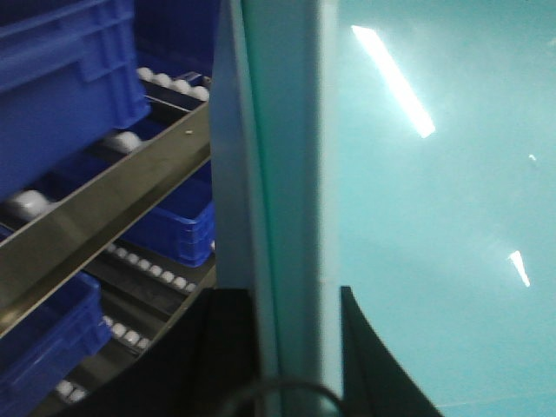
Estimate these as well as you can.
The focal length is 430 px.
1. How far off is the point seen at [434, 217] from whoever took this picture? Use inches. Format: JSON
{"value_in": 8.0}
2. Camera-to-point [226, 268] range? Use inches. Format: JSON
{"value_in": 6.3}
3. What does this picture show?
A close-up view of a smooth teal surface and its raised edge, with blue plastic bins on a metal rack with rows of white rollers to the left.
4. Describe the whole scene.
A shiny teal surface with bright light reflections fills the right side, and its thick upright edge runs down the middle of the view. On the left, slightly blurred, are blue plastic bins and metal rails with rows of small white rollers. Dark gripper parts show at the bottom of the view.
